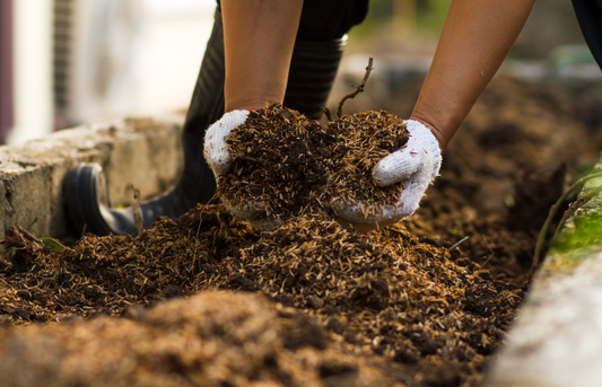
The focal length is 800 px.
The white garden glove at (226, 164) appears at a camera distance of 0.832 m.
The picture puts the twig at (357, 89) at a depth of 0.853 m.
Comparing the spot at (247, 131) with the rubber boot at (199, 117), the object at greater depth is the rubber boot at (199, 117).
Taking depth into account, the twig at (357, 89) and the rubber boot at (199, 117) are 0.377 m apart.
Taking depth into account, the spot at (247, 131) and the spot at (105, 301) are 0.229 m apart.
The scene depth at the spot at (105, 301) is 0.824 m.
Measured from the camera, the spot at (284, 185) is 0.841 m away.
